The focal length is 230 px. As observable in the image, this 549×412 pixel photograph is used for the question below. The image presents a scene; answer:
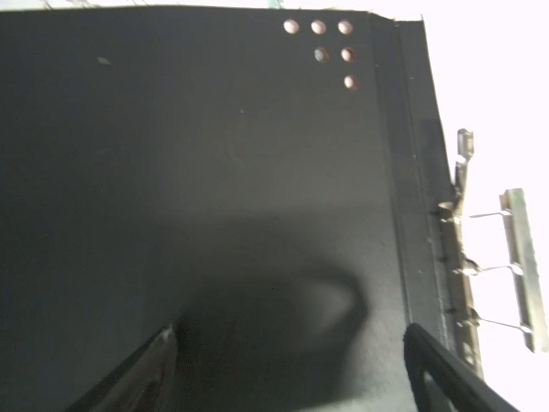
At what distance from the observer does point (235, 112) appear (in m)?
0.117

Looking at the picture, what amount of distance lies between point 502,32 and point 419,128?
8.8cm

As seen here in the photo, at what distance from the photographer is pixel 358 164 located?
0.387ft

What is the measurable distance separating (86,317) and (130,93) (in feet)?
0.318

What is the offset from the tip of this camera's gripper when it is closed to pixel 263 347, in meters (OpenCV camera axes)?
(-0.010, 0.010, 0.013)

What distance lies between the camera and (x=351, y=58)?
0.124 meters

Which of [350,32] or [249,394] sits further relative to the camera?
[350,32]

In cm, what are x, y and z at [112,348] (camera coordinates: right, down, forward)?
(-6.9, 5.8, 10.5)

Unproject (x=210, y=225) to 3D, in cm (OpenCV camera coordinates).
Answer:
(-3.0, 0.8, 11.1)

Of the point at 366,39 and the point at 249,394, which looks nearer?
the point at 249,394

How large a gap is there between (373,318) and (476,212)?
0.262ft

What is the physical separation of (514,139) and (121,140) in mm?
214

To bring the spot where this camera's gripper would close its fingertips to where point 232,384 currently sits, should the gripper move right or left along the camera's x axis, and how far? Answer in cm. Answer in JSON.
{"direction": "left", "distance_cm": 2.4}

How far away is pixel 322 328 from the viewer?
109 mm

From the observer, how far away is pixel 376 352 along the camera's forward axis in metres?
0.109

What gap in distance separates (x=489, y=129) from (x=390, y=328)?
0.121 metres

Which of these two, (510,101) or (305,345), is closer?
(305,345)

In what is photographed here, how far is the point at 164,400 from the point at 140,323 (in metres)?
0.031

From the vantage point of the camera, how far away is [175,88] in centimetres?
11.7

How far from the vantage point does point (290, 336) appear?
4.25 inches

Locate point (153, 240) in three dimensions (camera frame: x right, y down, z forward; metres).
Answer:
(-0.055, 0.015, 0.110)

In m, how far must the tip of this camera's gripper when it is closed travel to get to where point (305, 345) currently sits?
0.020

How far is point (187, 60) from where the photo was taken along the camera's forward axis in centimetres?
11.9

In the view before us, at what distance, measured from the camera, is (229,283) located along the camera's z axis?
0.358 feet

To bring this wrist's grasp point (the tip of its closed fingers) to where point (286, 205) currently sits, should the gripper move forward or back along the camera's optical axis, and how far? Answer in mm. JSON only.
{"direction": "forward", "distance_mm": 20}
